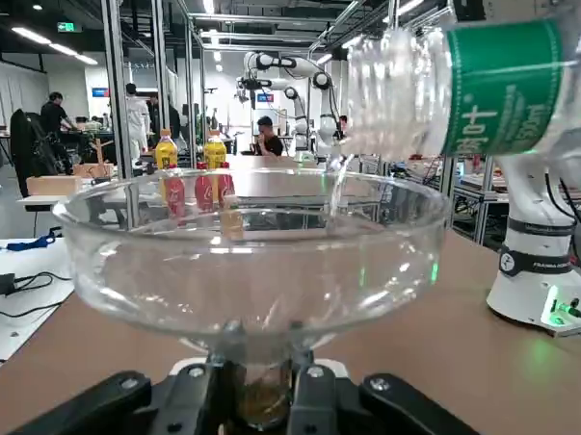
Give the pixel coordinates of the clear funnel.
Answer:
(251, 253)

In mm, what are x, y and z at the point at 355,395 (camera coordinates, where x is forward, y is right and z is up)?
(105, 18, -50)

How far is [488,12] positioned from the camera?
303mm

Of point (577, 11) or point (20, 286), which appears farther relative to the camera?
point (20, 286)

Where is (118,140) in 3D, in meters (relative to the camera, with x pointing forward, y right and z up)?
(1.523, -0.704, 0.314)

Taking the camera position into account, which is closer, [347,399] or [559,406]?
[347,399]

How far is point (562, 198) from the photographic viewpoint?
0.724 metres

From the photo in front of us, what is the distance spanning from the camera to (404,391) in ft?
0.326

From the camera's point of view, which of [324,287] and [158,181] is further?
[158,181]

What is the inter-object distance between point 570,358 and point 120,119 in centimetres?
158.0

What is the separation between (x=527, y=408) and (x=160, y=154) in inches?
42.26

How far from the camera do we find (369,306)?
9.2cm

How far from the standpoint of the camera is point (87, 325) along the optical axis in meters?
0.726

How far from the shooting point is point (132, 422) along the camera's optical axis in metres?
0.097

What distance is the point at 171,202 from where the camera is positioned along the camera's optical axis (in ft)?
0.571

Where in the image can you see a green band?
[479, 90]

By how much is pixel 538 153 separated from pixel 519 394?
468mm

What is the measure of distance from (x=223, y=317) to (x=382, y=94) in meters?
0.205

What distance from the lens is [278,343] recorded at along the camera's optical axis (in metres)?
0.091
